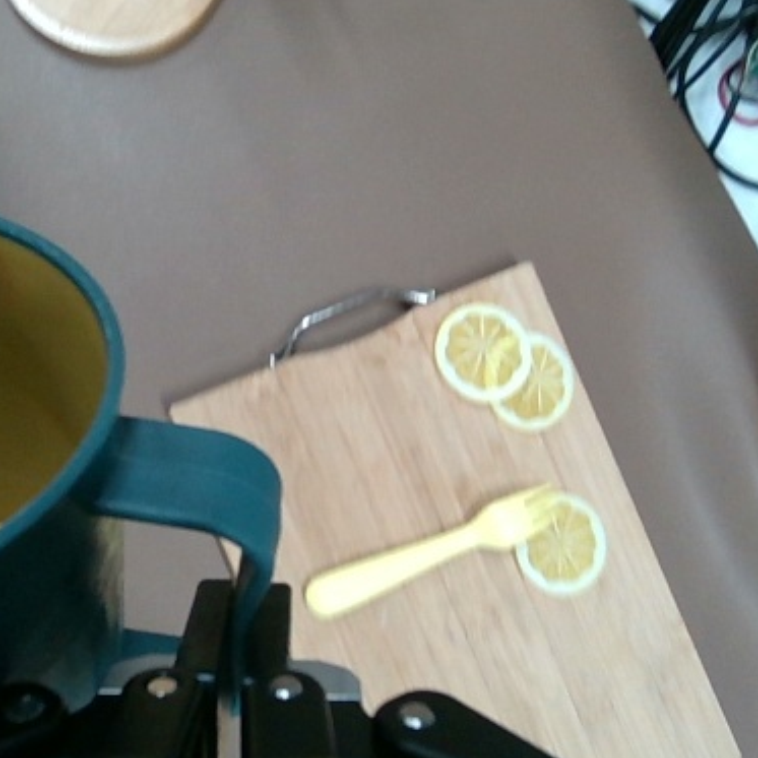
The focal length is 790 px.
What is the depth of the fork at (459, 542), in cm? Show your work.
Actual size ≈ 15.4 cm
Edges: (307, 606), (549, 505)
Size in the image = √((549 - 307)² + (606 - 505)²) = 262 px
Depth = focal length · actual size / size in the image = 790 · 15.4 / 262 = 46.4 cm
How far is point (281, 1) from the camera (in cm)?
49.7
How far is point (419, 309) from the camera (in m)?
0.471
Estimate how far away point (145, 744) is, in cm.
10.2
